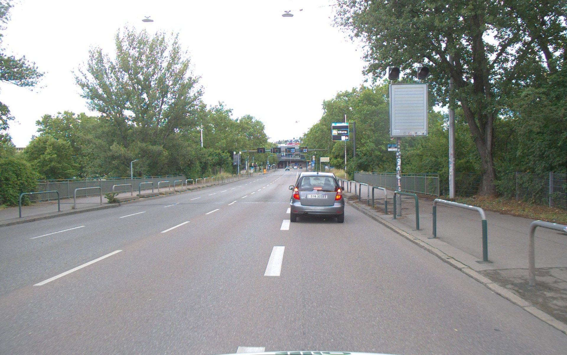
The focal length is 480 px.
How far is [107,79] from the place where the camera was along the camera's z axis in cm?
5366

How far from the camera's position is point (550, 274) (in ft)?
23.0

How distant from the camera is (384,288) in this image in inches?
256

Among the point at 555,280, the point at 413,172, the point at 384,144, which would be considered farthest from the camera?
the point at 384,144

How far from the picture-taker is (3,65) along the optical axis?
75.9ft

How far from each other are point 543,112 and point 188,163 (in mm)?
53108

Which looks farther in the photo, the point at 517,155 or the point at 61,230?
the point at 517,155

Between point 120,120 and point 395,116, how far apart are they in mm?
43742

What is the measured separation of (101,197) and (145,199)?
2967 mm

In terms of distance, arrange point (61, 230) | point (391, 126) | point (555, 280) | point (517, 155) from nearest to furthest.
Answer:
point (555, 280) < point (61, 230) < point (391, 126) < point (517, 155)

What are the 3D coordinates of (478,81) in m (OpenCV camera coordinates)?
(8.66, -4.04, 21.73)

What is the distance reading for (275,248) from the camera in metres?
9.81

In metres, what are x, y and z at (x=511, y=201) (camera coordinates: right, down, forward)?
(8.63, 0.99, 18.39)

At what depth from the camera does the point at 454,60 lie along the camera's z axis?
18920 mm

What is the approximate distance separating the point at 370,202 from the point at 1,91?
17.6 metres

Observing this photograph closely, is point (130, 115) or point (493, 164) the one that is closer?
point (493, 164)

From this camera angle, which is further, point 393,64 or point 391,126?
point 393,64

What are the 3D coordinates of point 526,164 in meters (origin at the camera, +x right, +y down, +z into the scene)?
(9.23, -0.39, 18.47)

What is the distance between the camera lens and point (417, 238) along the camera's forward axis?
1102 cm

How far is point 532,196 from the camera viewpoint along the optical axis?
17238 mm

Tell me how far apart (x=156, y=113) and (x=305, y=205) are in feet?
134

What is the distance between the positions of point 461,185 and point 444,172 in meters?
1.07

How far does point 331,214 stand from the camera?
14.3m
